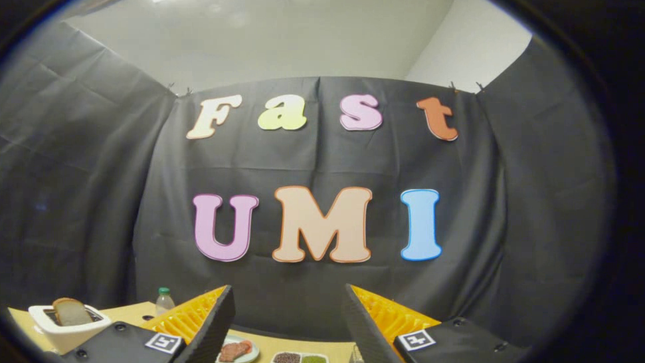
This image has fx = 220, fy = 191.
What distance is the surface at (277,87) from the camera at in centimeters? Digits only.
107.1
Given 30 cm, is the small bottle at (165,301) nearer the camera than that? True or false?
false
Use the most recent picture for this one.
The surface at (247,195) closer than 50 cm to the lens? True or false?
false
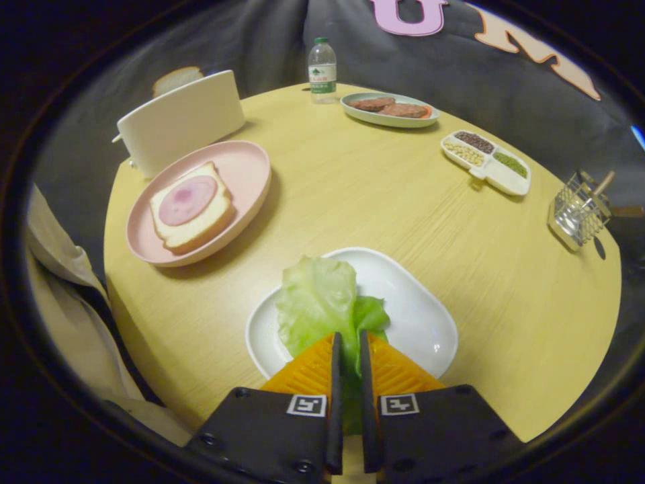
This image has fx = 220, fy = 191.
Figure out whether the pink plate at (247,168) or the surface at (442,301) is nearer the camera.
surface at (442,301)
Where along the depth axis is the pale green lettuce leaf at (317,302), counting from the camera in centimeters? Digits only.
14.7
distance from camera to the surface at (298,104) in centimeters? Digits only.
45.2
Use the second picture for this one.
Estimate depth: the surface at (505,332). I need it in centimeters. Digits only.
13.9
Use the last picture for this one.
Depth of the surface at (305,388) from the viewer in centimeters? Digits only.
7.8
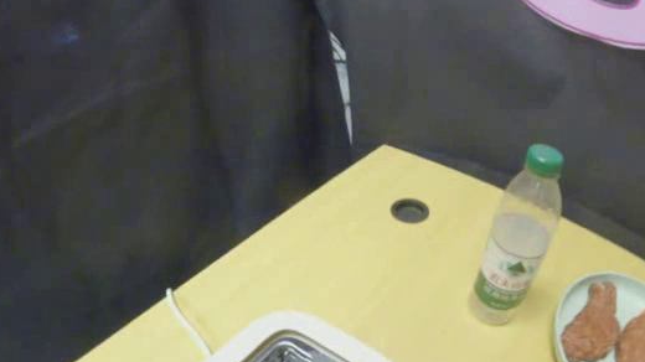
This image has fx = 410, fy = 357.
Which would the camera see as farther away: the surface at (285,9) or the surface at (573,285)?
surface at (285,9)
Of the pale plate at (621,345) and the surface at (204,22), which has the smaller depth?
pale plate at (621,345)
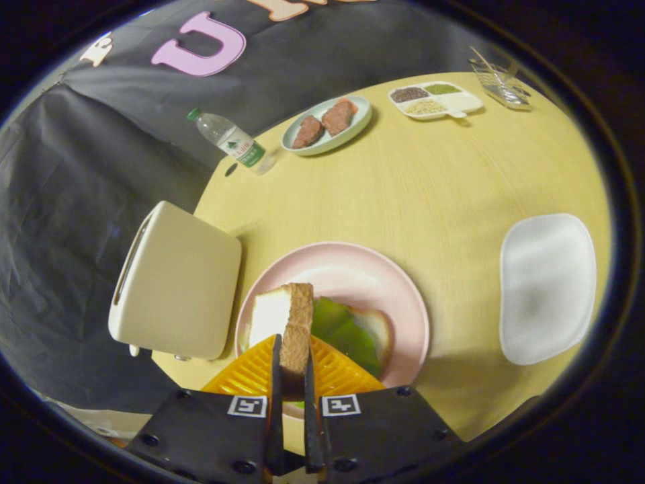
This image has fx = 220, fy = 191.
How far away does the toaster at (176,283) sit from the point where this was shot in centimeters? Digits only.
22.1
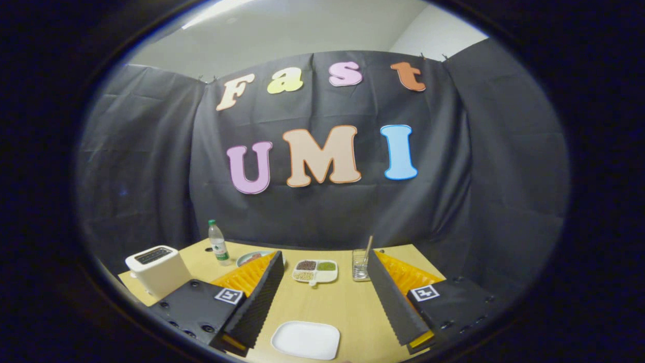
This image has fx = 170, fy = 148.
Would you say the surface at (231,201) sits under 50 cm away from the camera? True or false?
false
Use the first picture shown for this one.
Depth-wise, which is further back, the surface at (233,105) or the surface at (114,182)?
surface at (233,105)
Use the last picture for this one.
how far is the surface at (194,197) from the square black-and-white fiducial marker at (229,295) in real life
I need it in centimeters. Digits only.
117.1
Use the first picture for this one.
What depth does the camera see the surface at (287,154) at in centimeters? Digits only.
87.7
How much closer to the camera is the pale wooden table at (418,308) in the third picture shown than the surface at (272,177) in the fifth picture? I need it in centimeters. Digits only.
39.6
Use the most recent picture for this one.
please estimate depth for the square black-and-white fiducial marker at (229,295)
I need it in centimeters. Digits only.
5.8
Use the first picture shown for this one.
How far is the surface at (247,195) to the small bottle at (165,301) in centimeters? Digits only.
54.0
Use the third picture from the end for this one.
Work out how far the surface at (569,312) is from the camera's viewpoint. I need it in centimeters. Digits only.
38.2
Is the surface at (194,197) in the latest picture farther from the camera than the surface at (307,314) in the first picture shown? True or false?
true
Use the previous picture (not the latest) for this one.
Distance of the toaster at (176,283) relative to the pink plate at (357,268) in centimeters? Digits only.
21.3
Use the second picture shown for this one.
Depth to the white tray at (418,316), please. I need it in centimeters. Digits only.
15.9
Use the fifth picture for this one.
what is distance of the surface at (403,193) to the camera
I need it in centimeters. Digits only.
73.3
